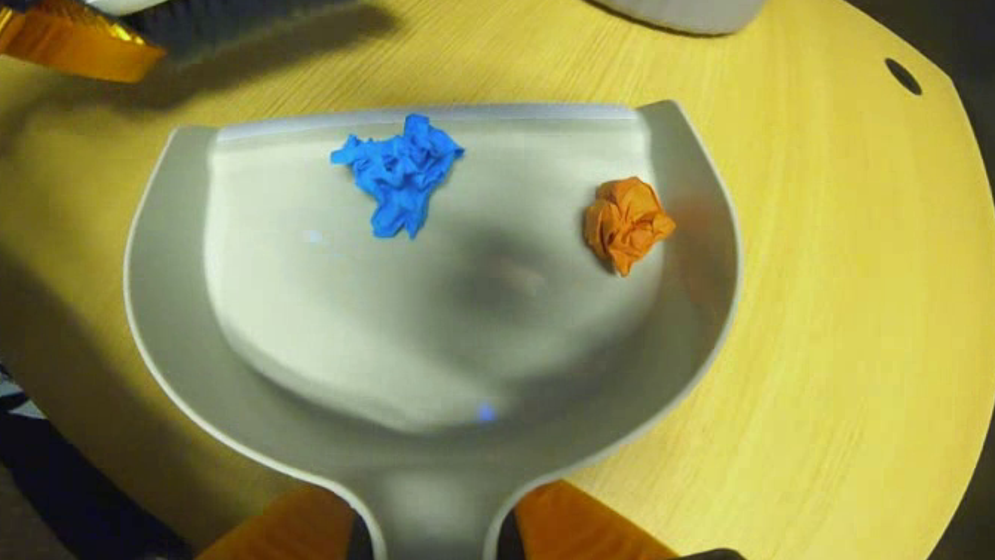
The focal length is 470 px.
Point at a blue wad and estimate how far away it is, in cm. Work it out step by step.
Pixel: (400, 171)
Edges: (367, 194), (456, 143)
Size in pixels = √((456 − 367)² + (194 − 143)²) = 103 px
True size ≈ 4.0 cm
Depth = focal length × true size / size in pixels = 470 × 4.0 / 103 = 18.3 cm
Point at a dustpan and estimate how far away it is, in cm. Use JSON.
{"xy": [429, 302], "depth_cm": 16.9}
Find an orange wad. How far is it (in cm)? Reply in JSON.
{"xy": [628, 222], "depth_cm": 16.2}
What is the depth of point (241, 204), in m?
0.182
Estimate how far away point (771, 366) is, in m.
0.175
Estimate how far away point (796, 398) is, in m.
0.167
